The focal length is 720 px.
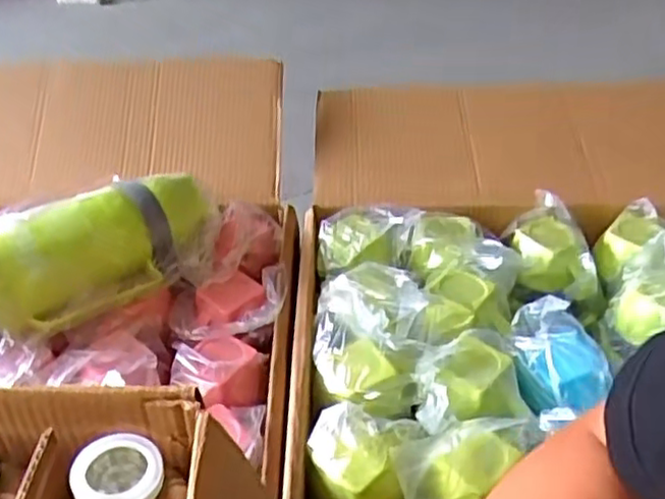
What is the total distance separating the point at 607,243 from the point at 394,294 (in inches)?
12.17

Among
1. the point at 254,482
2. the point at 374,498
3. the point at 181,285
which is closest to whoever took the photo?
the point at 254,482

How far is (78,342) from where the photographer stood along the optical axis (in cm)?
80.2

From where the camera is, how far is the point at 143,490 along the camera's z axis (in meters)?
0.424

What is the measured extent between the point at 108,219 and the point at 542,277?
530mm

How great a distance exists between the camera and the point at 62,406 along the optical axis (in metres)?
0.476

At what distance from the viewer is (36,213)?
79.1 centimetres

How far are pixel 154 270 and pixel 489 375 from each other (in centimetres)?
39.5

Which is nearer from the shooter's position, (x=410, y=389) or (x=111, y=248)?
(x=410, y=389)

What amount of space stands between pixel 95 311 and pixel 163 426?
14.16 inches

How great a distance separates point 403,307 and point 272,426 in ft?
0.682

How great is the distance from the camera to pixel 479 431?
665 mm

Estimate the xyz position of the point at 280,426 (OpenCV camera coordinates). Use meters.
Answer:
(-0.049, 0.167, 0.680)

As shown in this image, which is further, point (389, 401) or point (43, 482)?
point (389, 401)

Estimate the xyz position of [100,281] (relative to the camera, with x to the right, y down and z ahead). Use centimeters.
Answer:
(-26.4, 3.7, 80.4)

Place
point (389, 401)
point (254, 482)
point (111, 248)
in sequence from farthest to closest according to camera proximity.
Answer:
1. point (111, 248)
2. point (389, 401)
3. point (254, 482)

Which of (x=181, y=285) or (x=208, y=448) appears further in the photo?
(x=181, y=285)

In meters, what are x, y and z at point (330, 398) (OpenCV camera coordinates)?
(-0.002, 0.148, 0.715)

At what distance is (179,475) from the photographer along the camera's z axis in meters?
0.505

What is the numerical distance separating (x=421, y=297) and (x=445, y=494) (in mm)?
237

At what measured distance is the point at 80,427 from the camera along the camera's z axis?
1.600 feet

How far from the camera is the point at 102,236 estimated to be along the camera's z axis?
31.62 inches

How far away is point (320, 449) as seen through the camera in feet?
2.147
